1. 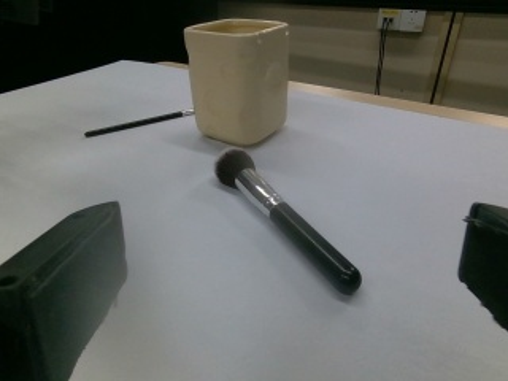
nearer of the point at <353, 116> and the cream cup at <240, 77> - The cream cup at <240, 77>.
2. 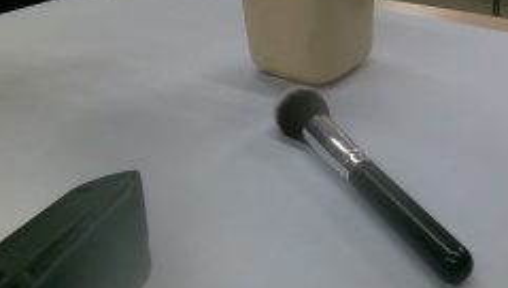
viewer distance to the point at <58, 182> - 0.288 m.
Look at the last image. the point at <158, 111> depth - 0.347 m.
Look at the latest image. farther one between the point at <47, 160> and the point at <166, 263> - The point at <47, 160>.
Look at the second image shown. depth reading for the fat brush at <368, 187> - 0.226 m.
